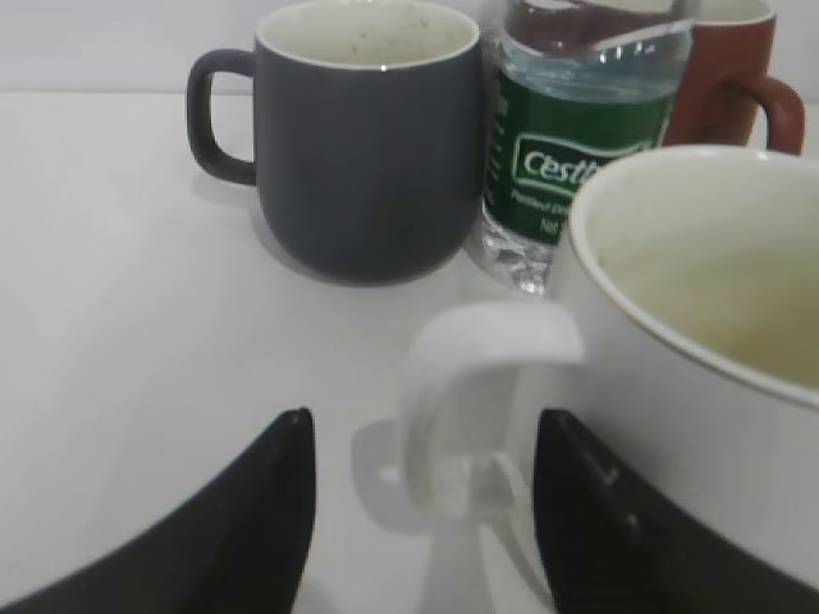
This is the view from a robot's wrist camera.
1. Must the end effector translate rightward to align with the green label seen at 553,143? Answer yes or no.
yes
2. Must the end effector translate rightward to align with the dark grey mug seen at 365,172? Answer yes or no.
no
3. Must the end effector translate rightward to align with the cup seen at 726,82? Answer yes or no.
yes
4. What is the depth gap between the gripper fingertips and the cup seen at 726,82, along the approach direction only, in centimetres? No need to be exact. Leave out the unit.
16
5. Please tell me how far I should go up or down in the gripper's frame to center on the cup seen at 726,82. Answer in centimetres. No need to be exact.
up by 6
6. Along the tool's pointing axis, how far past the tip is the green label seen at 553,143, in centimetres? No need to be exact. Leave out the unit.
10
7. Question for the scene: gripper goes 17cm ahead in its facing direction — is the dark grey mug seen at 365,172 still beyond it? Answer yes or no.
no
